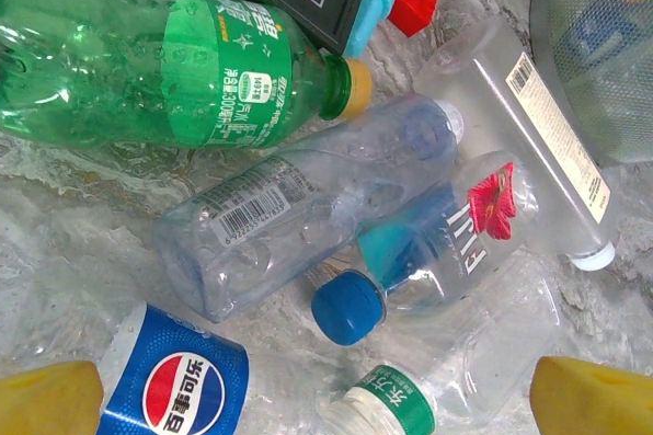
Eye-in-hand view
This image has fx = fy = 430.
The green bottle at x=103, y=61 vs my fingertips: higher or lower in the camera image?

Higher.

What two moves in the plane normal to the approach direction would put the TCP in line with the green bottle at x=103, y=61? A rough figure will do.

Left: 66 mm / up: 59 mm.

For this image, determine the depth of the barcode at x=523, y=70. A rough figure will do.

262 mm.

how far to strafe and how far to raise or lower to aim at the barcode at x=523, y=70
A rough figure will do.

Right: 129 mm / up: 43 mm.

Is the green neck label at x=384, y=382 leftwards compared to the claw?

No.

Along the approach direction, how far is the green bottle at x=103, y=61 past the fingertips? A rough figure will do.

72 mm.

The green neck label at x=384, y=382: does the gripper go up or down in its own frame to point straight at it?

Down.

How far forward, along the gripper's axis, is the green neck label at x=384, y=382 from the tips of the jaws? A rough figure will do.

81 mm.

